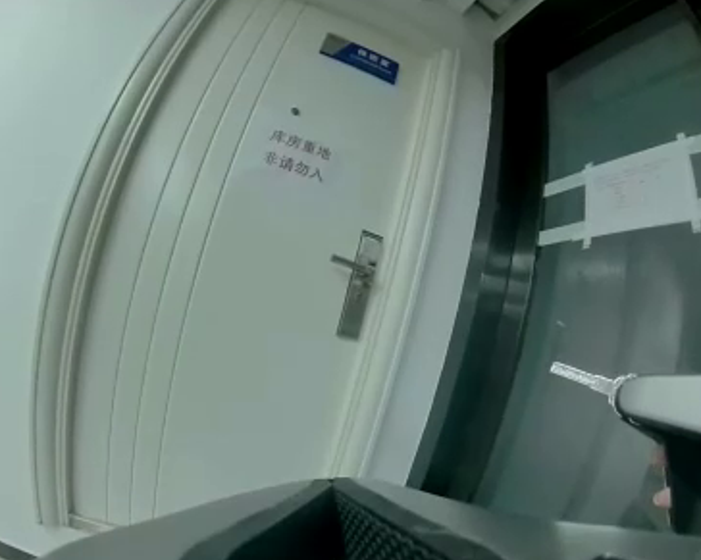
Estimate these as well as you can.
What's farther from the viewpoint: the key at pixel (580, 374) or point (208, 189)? point (208, 189)
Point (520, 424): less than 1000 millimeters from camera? yep
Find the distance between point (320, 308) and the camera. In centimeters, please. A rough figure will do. 85 centimeters
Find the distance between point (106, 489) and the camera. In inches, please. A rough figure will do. 23 inches
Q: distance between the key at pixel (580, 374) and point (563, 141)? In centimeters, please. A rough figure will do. 79 centimeters
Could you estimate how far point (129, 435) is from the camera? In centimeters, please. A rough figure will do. 64 centimeters
